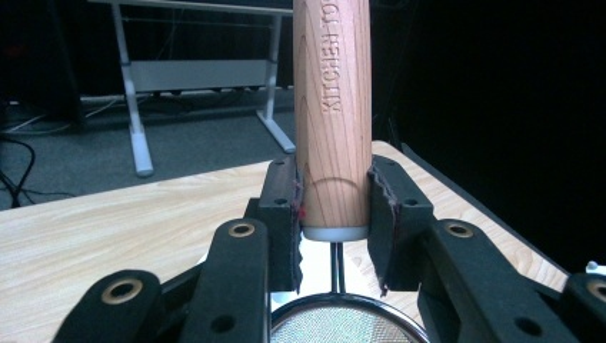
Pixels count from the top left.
Is the camera closer to the point at (316, 163) than to the point at (426, 136)?
yes

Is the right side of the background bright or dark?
The right side of the background is very dark.

Report the depth value at the wooden handle at (332, 107). Answer in a sentence.
Along the camera's viewing axis, the wooden handle at (332, 107) is 0.09 m out.

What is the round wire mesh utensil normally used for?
It is normally used for straining or sifting food.

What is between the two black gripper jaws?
a wooden handle

Let me know the depth of the point at (177, 49). Answer in a sentence.
Measured from the camera, the point at (177, 49) is 1.63 m away.

